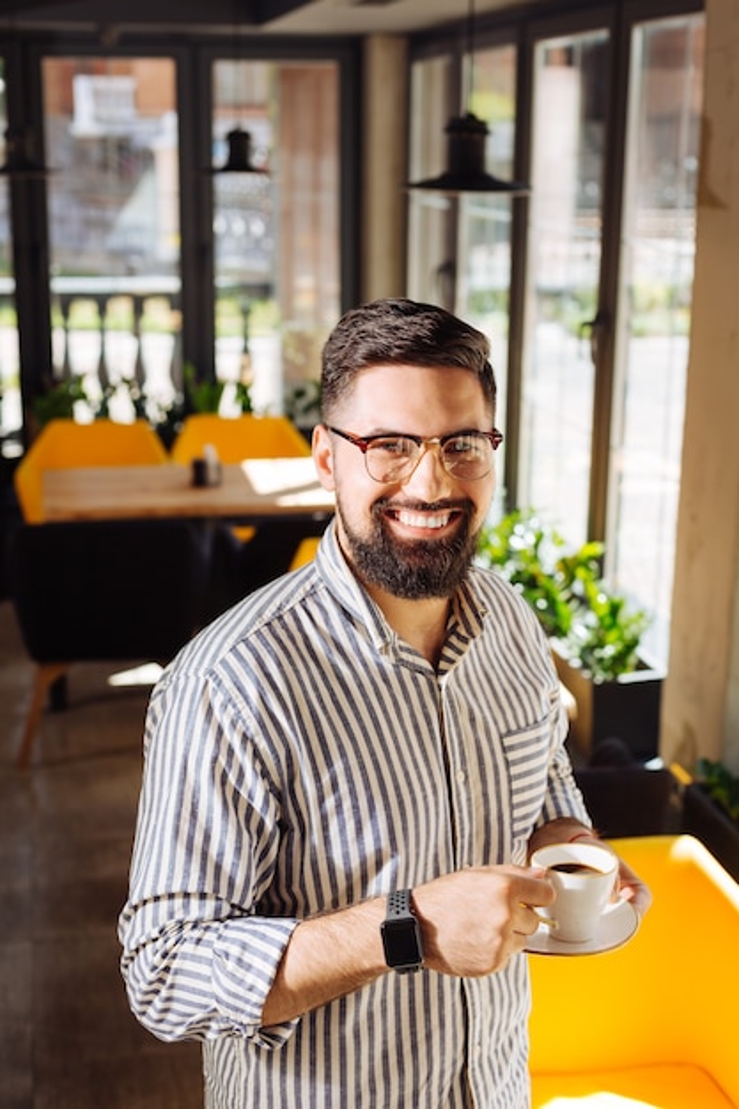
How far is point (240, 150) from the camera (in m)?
6.648
